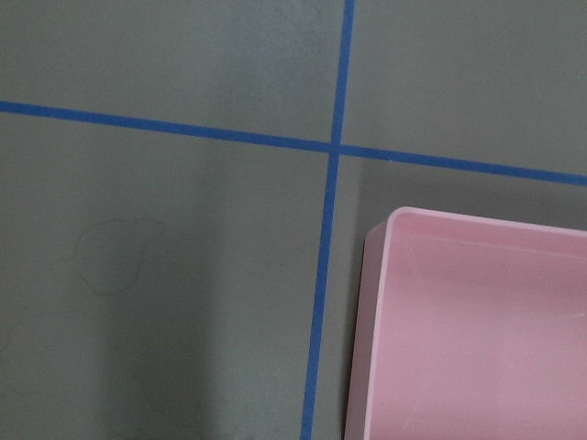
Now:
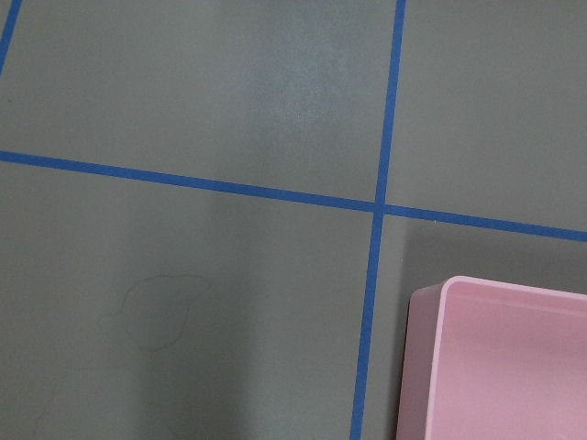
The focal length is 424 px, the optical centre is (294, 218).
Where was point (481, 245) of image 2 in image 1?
[436, 184]
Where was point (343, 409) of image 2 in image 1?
[300, 346]
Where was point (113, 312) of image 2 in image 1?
[65, 258]
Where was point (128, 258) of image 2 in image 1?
[78, 203]
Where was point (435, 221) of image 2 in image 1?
[391, 161]
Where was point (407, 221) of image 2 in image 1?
[363, 161]
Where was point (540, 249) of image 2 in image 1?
[495, 187]
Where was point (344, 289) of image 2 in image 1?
[300, 230]
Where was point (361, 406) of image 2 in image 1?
[318, 343]
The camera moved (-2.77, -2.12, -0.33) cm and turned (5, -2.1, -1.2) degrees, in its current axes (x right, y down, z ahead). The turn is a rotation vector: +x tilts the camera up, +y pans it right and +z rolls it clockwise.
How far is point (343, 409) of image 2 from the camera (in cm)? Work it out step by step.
Same point in image 1: (300, 346)
Lens distortion: small
With the camera's turn undone = (300, 346) rotated by (-5, 2.1, 1.2) degrees = (313, 388)
Disparity in x = 313 − 343 = -30 px
Pixels from centre = 313 − 294 = 19 px
Depth = (focal length × move right − pixels from centre × move ahead) / disparity = (424 × (-2.77) − 19 × (-0.33)) / (-30) = (-1174.48 − (-6.27)) / (-30) = -1168.21 / (-30) = 38.9 cm
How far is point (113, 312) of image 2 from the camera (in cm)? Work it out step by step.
Same point in image 1: (65, 258)
Lens distortion: small
With the camera's turn undone = (65, 258) rotated by (-5, 2.1, 1.2) degrees = (81, 290)
Disparity in x = 81 − 113 = -32 px
Pixels from centre = 81 − 294 = -213 px
Depth = (focal length × move right − pixels from centre × move ahead) / disparity = (424 × (-2.77) − (-213) × (-0.33)) / (-32) = (-1174.48 − 70.29) / (-32) = -1244.77 / (-32) = 38.9 cm
